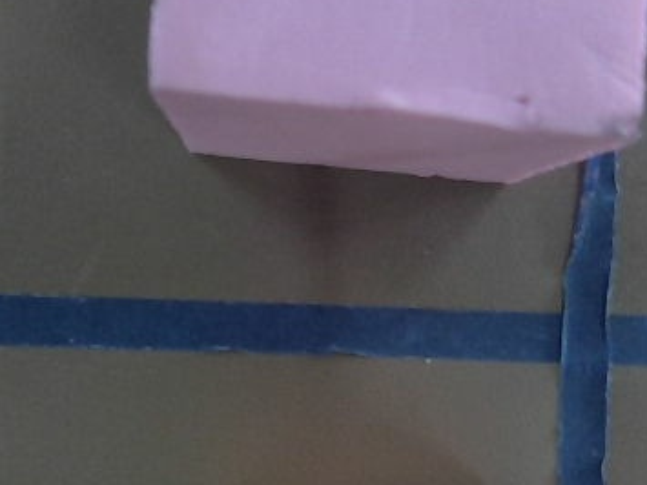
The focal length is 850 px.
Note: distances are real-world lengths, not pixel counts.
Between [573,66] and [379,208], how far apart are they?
0.204 feet

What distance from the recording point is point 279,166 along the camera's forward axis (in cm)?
15.9

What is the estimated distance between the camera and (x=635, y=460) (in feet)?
0.54

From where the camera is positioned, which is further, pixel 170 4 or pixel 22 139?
pixel 22 139

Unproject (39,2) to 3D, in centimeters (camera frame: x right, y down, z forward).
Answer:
(-5.3, -4.4, 15.7)

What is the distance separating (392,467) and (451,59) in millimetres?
86

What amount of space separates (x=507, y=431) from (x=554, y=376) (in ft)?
0.05

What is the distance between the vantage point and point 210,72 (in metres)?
0.10

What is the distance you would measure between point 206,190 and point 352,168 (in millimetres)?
28

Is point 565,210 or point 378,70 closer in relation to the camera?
point 378,70

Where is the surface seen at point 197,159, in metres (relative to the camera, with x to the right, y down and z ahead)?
(-0.024, -0.015, 0.158)

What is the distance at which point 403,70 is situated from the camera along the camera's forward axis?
0.335 ft

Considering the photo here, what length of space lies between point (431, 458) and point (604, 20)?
8.9 cm

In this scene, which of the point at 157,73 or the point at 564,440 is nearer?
the point at 157,73

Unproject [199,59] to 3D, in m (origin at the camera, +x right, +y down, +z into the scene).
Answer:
(-0.015, -0.022, 0.100)

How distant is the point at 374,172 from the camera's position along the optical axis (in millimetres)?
161

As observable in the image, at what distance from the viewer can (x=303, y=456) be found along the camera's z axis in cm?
15.8

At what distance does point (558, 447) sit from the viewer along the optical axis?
6.39 inches

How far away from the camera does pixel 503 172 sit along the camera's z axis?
146 millimetres

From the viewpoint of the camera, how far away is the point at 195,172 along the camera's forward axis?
6.23 inches
